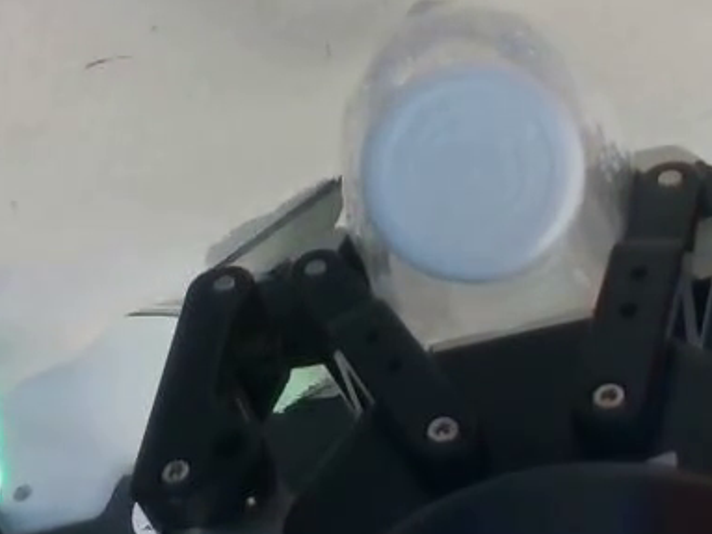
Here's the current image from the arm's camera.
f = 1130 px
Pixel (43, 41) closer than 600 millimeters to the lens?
Yes.
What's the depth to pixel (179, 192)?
Around 505 millimeters.
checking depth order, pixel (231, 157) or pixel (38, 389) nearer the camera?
Pixel (231, 157).
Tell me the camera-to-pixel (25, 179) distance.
Around 462 millimeters.
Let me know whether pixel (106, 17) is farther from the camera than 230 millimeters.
Yes.
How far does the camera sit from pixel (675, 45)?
Around 461 millimeters.
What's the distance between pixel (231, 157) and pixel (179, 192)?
Around 39 millimeters.
